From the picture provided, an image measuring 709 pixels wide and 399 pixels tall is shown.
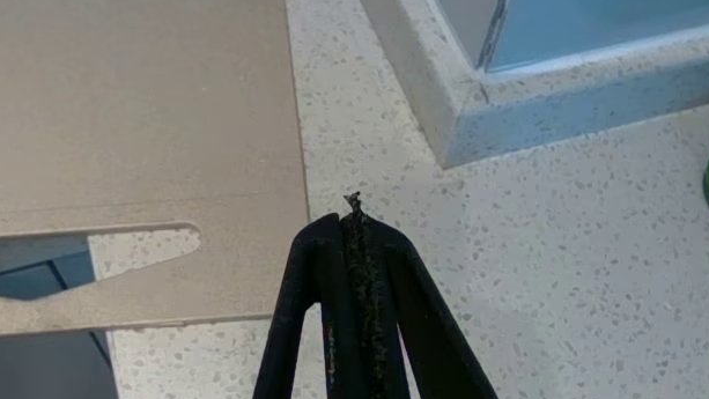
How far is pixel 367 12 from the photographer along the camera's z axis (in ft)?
1.36

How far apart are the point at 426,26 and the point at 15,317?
0.745ft

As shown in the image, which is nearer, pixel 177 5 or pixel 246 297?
pixel 246 297

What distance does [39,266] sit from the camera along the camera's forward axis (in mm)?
338

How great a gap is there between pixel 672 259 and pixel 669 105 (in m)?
0.08

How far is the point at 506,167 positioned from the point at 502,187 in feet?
0.04

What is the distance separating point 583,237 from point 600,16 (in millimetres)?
98

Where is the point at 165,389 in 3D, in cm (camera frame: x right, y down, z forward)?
(-7.9, 7.9, 29.8)

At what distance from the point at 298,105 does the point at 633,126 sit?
16.9 centimetres

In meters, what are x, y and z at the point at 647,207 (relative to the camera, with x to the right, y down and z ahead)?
(0.138, 0.005, 0.372)

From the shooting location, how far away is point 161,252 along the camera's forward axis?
1.096ft

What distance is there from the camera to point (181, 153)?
360 millimetres

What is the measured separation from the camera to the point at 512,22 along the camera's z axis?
0.32 meters

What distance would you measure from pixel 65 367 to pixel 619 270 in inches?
14.35

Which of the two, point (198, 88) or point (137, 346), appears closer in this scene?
point (137, 346)

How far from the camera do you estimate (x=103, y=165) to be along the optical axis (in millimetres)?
352

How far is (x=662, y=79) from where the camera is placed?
37.0 centimetres

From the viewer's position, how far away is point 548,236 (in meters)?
0.36

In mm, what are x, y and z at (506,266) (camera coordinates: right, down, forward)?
(67, 31, 346)

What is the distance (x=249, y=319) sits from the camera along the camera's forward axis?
1.043 feet
